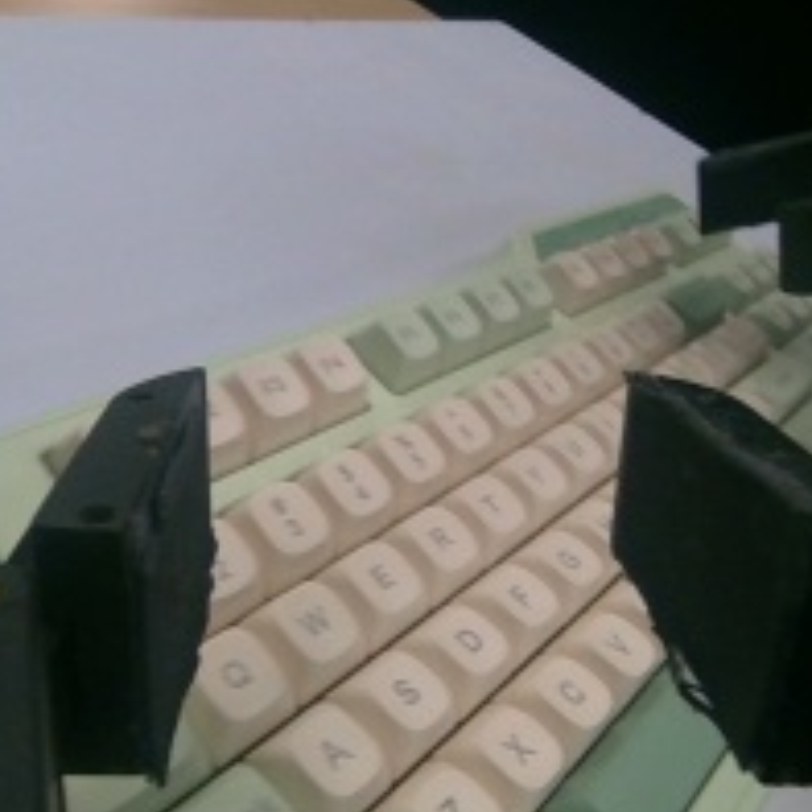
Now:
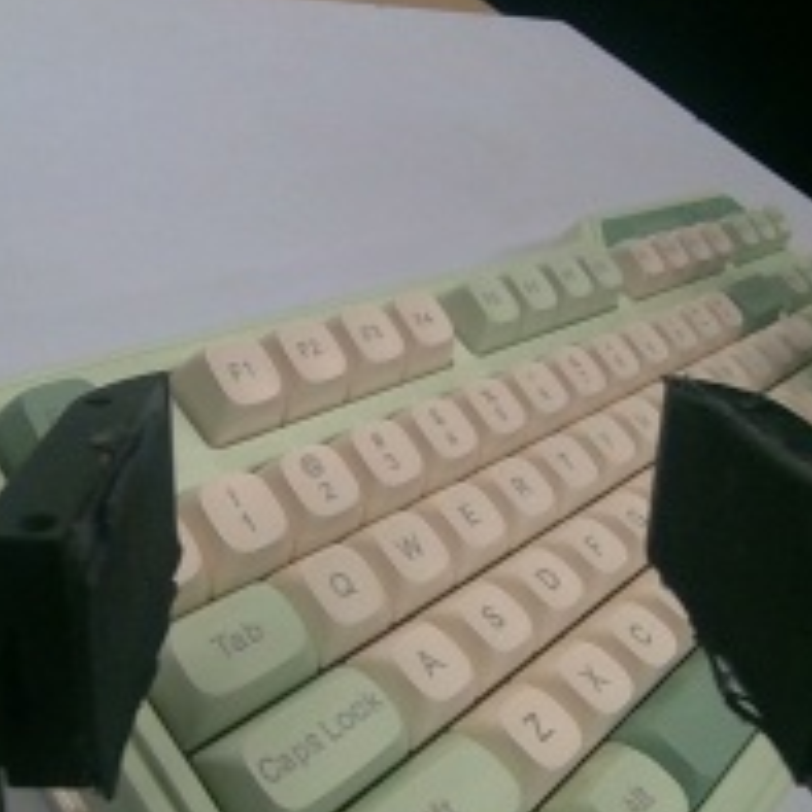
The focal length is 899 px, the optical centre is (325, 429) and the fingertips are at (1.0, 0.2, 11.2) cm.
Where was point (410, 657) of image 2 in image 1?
[312, 750]
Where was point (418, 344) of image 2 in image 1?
[326, 393]
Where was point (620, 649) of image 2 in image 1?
[548, 712]
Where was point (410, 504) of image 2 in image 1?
[318, 571]
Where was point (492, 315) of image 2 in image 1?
[409, 351]
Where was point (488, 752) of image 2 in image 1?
out of view
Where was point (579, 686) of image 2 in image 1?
[502, 760]
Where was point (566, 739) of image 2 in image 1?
out of view
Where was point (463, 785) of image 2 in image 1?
out of view
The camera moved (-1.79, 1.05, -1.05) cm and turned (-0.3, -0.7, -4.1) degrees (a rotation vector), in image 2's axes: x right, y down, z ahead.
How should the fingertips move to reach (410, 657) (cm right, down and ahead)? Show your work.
Same point in image 1: (312, 750)
Lens distortion: small
With the camera's turn undone = (312, 750) rotated by (0.3, 0.7, 4.1) degrees = (300, 743)
Shift in x = 300 - 410 = -110 px
Pixels from centre = 300 - 325 = -25 px
Depth = (focal length · move right - pixels from centre · move ahead) / shift = (899 · (-1.79) - (-25) · (-1.05)) / (-110) = (-1609.21 - 26.25) / (-110) = -1635.46 / (-110) = 14.9 cm
Right of the camera = (x - centre x) · depth / focal length = (410 - 325) · 14.9 / 899 = 1.4 cm
Down from the camera = (y - centre y) · depth / focal length = (657 - 429) · 14.9 / 899 = 3.8 cm
From the fingertips = (right, down, depth) - fingertips = (1.4, 3.8, 14.9) - (1.0, 0.2, 11.2) = (0.4, 3.6, 3.7) cm
Between the fingers? no
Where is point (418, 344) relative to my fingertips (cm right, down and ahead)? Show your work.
Same point in image 1: (326, 393)
Lens distortion: small
With the camera's turn undone = (326, 393) rotated by (0.3, 0.7, 4.1) degrees = (340, 389)
Shift in x = 340 - 418 = -78 px
Pixels from centre = 340 - 325 = 15 px
Depth = (focal length · move right - pixels from centre · move ahead) / shift = (899 · (-1.79) - 15 · (-1.05)) / (-78) = (-1609.21 - (-15.75)) / (-78) = -1593.46 / (-78) = 20.4 cm
Right of the camera = (x - centre x) · depth / focal length = (418 - 325) · 20.4 / 899 = 2.1 cm
Down from the camera = (y - centre y) · depth / focal length = (344 - 429) · 20.4 / 899 = -1.9 cm
From the fingertips = (right, down, depth) - fingertips = (2.1, -1.9, 20.4) - (1.0, 0.2, 11.2) = (1.1, -2.1, 9.2) cm
Between the fingers? no
